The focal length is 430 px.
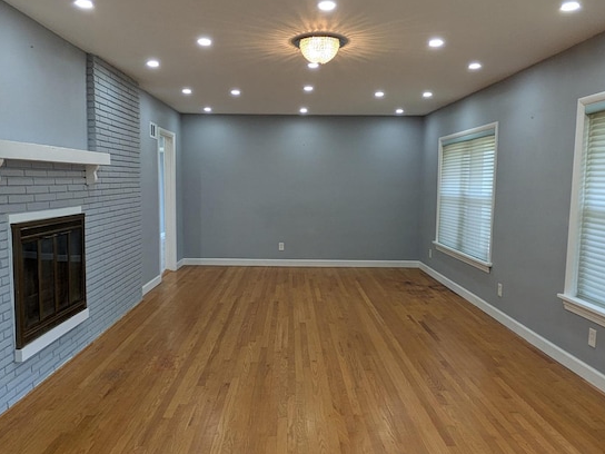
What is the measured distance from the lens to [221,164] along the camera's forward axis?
7390 millimetres

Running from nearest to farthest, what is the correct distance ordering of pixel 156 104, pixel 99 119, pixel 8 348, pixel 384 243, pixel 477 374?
pixel 8 348 → pixel 477 374 → pixel 99 119 → pixel 156 104 → pixel 384 243

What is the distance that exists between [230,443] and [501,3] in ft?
10.1

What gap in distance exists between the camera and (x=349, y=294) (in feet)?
18.9

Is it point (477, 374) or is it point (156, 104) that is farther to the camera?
point (156, 104)

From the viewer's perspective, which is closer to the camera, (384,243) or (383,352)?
(383,352)

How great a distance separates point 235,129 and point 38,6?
463cm

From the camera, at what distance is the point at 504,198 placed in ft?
15.1

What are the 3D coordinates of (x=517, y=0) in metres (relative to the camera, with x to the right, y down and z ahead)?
(1.31, -1.38, 2.62)

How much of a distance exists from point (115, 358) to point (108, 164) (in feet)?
5.79

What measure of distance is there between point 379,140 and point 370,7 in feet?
15.6

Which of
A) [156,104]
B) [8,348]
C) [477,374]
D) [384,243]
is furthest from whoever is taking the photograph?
[384,243]

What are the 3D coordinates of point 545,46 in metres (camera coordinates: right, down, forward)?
(1.95, -1.46, 3.48)

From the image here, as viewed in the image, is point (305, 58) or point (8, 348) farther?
point (305, 58)

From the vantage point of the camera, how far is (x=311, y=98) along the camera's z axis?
228 inches

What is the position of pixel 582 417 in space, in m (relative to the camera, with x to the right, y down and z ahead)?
(1.77, 1.21, 2.75)

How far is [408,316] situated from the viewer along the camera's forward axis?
4.82 meters

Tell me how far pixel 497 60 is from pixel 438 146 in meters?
2.73

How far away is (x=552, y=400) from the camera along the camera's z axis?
297 centimetres

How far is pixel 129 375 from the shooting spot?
128 inches

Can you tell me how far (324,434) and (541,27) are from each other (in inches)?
123

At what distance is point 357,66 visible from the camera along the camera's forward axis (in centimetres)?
415

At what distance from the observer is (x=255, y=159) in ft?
24.3
